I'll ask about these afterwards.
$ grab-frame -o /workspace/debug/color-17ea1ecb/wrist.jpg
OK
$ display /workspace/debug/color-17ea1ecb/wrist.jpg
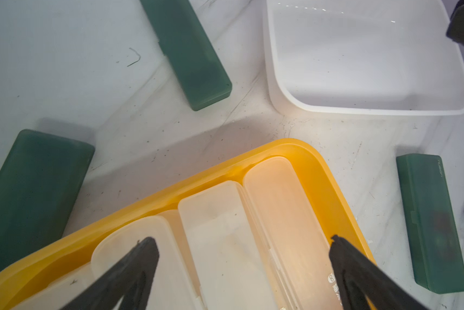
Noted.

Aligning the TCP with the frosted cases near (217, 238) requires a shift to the left.
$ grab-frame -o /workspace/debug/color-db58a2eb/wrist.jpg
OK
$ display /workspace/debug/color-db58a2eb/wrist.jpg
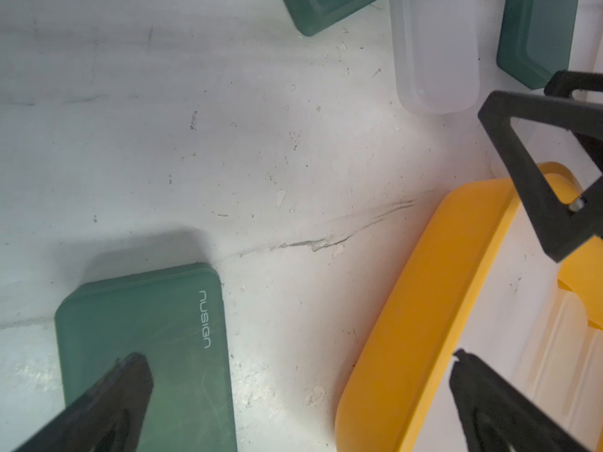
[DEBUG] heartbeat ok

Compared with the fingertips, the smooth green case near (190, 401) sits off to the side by 0.057 m to the left.
